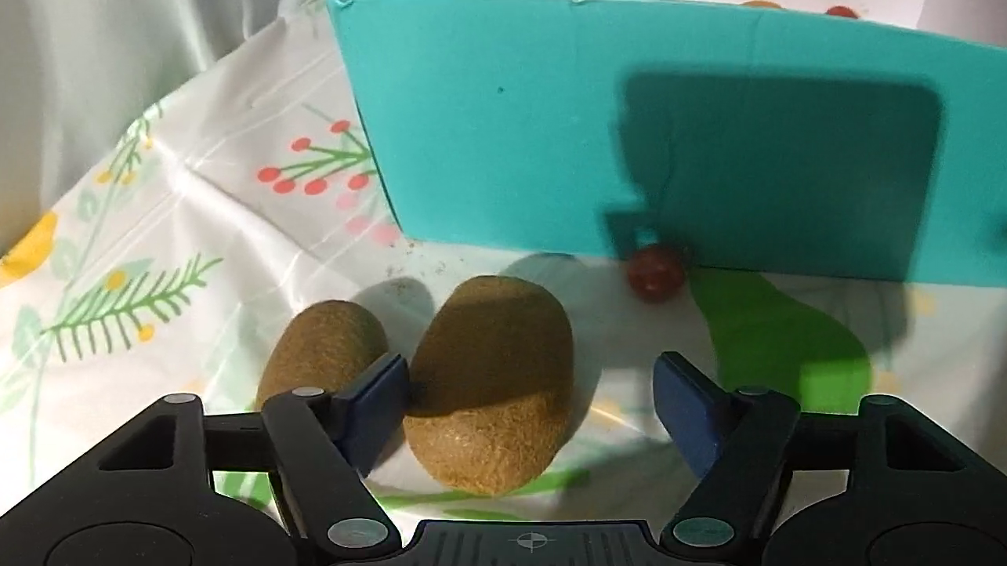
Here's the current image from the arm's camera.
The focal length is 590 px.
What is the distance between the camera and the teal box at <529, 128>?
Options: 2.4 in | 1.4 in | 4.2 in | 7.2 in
7.2 in
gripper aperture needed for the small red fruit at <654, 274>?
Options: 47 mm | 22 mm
22 mm
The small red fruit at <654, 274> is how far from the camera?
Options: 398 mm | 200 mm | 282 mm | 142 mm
200 mm
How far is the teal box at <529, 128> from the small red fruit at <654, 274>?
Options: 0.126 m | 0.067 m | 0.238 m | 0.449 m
0.067 m
